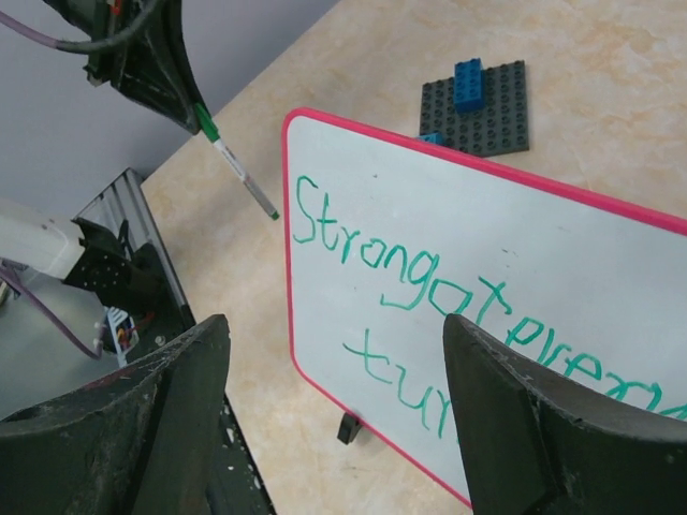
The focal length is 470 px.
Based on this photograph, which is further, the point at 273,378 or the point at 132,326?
the point at 132,326

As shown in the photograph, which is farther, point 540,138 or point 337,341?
point 540,138

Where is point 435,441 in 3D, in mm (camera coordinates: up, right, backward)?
(-150, 75, -375)

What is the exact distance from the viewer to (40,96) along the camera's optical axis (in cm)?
71.9

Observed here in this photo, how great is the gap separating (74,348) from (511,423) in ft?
2.565

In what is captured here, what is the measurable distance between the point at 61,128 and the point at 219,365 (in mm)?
806

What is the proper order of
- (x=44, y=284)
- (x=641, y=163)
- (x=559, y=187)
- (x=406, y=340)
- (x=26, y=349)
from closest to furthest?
(x=559, y=187) < (x=406, y=340) < (x=641, y=163) < (x=26, y=349) < (x=44, y=284)

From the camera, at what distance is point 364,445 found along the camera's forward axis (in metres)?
0.459

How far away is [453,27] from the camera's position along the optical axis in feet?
2.104

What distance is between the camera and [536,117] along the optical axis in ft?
1.720

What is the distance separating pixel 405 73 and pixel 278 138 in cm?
21.0

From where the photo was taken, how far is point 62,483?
0.193 feet

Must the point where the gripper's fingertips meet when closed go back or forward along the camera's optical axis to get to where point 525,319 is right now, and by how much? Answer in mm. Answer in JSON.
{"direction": "forward", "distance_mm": 123}

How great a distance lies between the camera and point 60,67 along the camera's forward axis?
70.6 centimetres

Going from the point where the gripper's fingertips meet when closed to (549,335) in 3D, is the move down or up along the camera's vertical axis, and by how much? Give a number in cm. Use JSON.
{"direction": "down", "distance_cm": 2.3}

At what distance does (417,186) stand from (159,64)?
0.267 meters

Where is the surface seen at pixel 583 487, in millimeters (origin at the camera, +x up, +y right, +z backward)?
(-30, 31, -60)

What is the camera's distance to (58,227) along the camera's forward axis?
544 millimetres

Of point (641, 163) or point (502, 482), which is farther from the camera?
point (641, 163)

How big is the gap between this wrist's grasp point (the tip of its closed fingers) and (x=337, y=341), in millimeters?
277

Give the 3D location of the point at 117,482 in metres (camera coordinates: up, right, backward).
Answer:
(-0.035, -0.035, -0.072)

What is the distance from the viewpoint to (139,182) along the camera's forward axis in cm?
84.8

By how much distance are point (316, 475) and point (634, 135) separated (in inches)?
18.65

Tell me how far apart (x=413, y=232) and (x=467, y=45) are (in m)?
0.424

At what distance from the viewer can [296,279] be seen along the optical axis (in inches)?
16.91

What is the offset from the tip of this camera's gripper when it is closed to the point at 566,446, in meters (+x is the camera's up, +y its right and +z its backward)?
(-0.005, 0.033, 0.084)

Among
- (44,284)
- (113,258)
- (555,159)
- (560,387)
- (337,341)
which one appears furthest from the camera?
(44,284)
